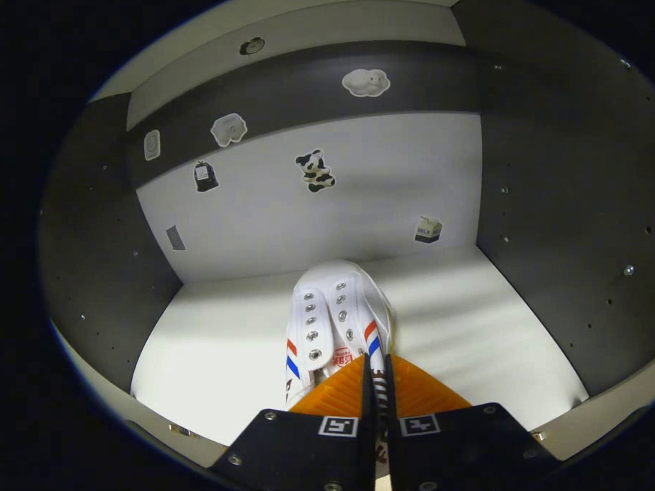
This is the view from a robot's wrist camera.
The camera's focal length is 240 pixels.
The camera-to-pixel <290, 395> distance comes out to 12.8 cm.
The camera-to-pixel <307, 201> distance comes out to 27.4 cm.
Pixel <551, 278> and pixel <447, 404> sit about 16.5 cm from each other.
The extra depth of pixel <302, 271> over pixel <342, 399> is 24.8 cm.
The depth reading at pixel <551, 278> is 12.7 cm.
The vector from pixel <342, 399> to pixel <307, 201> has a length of 23.8 cm.
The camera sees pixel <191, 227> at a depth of 30.1 cm.
